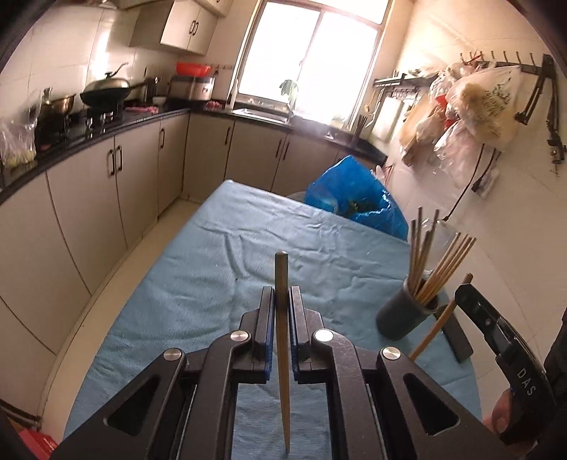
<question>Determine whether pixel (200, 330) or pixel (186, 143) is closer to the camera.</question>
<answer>Pixel (200, 330)</answer>
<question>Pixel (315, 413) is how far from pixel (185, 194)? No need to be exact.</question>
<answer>1815 millimeters</answer>
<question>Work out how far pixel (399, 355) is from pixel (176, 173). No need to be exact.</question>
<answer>1716 millimeters</answer>
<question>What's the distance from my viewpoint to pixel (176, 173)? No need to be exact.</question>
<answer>1466 millimeters</answer>
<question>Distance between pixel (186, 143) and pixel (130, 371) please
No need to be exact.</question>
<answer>1617 millimeters</answer>
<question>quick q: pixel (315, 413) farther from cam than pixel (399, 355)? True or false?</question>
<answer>True</answer>
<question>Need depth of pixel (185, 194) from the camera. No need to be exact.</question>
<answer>1694 millimeters</answer>
